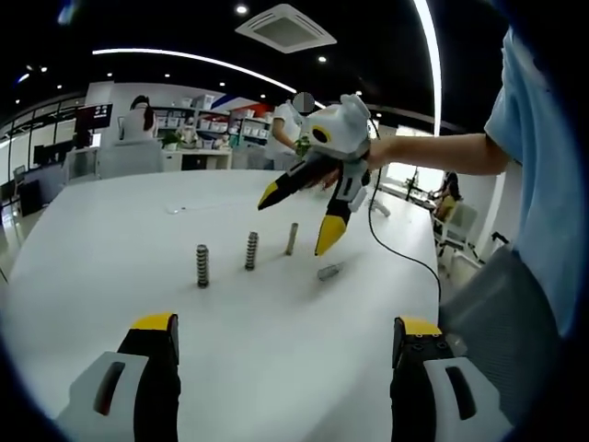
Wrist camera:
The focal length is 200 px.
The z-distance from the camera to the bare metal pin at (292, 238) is 0.341 m.
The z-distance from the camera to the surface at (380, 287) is 0.301 m.
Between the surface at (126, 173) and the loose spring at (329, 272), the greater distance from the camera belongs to the surface at (126, 173).
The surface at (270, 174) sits 1.281 m from the camera.
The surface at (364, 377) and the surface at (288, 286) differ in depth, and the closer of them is the surface at (364, 377).
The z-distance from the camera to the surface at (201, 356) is 0.140 m.
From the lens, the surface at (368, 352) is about 0.177 m away.
